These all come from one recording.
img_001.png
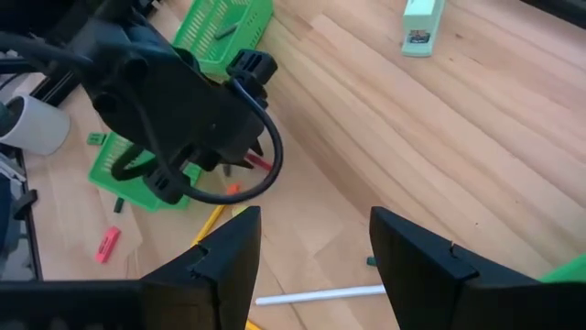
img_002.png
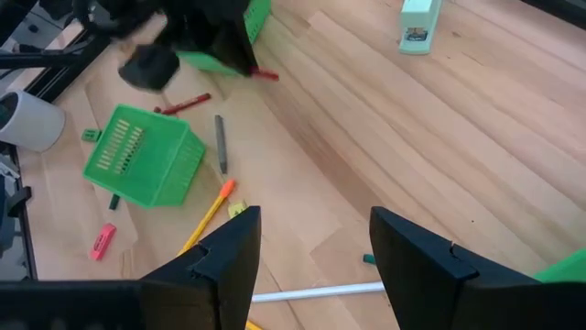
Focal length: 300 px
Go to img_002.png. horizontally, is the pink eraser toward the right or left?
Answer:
left
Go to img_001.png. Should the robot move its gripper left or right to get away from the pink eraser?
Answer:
right
